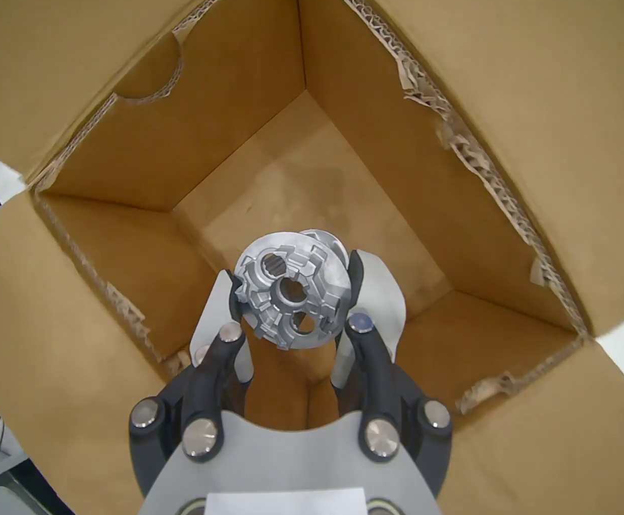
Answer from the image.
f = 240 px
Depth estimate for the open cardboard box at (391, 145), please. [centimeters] Around 21.2 cm.
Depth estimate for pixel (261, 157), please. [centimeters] Around 29.1 cm.
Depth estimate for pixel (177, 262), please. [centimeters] Around 24.7 cm.
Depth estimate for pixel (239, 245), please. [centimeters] Around 30.2 cm.
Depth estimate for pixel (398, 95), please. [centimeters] Around 16.0 cm.
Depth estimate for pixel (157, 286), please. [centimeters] Around 20.1 cm.
